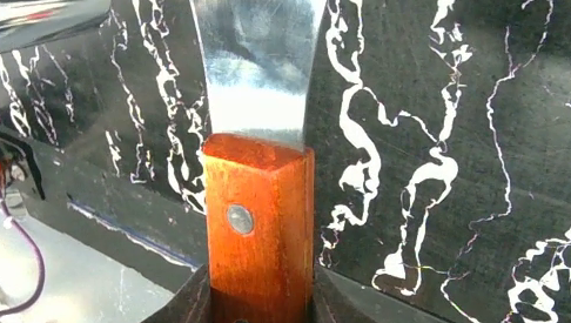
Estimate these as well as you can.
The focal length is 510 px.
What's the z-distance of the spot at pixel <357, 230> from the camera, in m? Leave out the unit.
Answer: 0.306
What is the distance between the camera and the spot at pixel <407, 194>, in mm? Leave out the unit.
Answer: 272
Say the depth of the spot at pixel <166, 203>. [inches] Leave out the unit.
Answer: 16.1
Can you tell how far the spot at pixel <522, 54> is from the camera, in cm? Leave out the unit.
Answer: 20.8
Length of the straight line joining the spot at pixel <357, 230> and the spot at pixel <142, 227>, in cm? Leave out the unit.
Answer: 22.5
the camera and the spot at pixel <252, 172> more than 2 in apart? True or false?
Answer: True.
